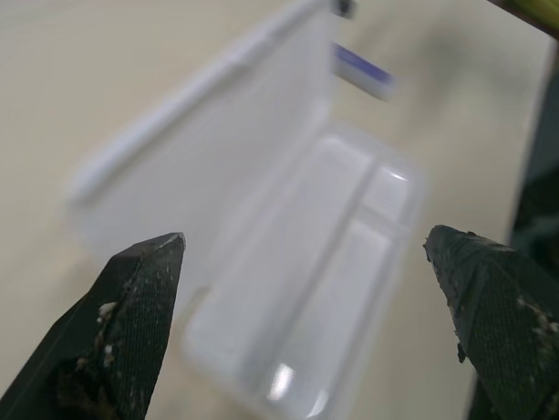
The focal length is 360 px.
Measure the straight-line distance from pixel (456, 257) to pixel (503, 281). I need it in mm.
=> about 18 mm
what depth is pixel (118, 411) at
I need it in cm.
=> about 6.1 cm
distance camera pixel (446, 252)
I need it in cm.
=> about 9.3 cm
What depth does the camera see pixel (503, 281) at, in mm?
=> about 69 mm
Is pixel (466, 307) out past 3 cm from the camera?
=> yes
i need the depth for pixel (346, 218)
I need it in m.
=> about 0.275 m
